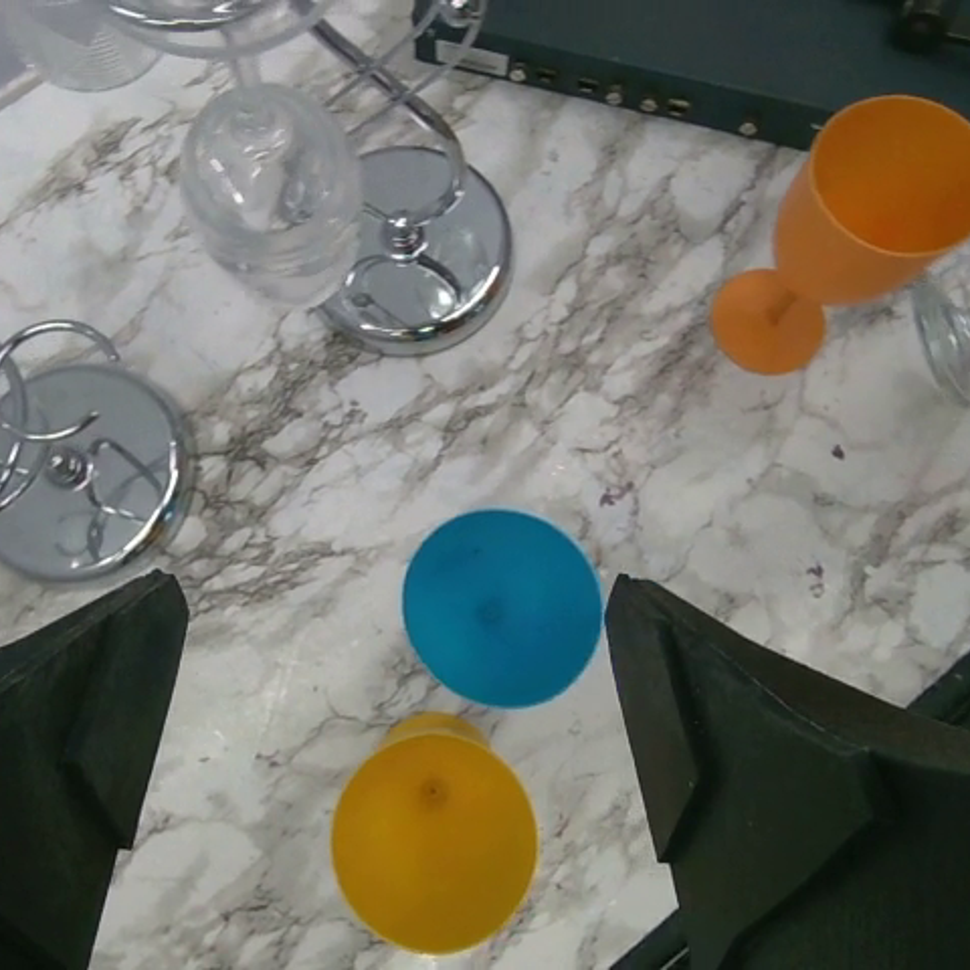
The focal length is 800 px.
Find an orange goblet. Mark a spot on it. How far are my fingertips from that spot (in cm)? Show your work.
Where the fingertips would meet: pixel (393, 595), depth ≈ 14.9 cm
Orange goblet: pixel (896, 182), depth ≈ 40.2 cm
Ahead = object depth - fingertip depth = 40.2 - 14.9 = 25.3 cm
Right of the fingertips ≈ 24.7 cm
Down from the fingertips ≈ -17.9 cm
Total distance = √(ahead² + right² + down²) = √(25.3² + 24.7² + (-17.9)²) = 39.6 cm
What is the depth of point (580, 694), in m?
0.482
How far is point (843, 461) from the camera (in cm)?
50.4
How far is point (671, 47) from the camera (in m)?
0.518
